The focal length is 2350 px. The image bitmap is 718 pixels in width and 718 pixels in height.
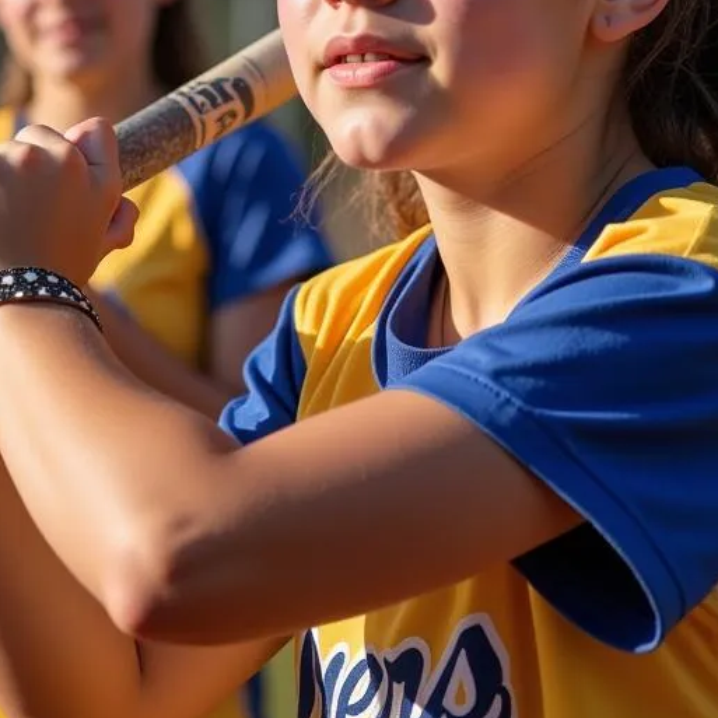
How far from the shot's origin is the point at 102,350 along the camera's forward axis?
174 cm

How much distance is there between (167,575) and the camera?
1603 mm

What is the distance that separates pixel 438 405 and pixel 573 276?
175 mm

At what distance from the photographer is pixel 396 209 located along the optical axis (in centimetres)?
242

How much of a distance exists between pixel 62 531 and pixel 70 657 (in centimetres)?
37

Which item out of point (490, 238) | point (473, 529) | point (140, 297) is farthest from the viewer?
point (140, 297)

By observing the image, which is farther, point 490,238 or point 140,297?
point 140,297

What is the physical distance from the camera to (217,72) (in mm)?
2486

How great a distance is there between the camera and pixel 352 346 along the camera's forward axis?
2106 mm

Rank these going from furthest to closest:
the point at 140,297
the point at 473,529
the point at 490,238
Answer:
1. the point at 140,297
2. the point at 490,238
3. the point at 473,529

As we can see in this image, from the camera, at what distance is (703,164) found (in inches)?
79.6

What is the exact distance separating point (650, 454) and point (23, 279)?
491 millimetres

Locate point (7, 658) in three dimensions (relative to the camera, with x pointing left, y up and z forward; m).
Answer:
(0.30, -0.25, 2.01)

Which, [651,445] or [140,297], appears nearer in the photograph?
[651,445]

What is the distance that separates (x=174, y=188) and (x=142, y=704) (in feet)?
4.59

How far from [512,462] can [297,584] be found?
0.58ft

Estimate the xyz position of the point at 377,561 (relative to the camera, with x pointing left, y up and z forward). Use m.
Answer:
(-0.01, -0.14, 1.63)

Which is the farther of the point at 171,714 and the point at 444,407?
the point at 171,714

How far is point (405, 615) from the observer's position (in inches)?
76.2

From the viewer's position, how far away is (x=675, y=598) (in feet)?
5.50

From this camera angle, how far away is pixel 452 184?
196 centimetres

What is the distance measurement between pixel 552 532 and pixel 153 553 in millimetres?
294

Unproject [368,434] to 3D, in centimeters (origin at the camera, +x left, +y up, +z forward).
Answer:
(-1, -5, 166)
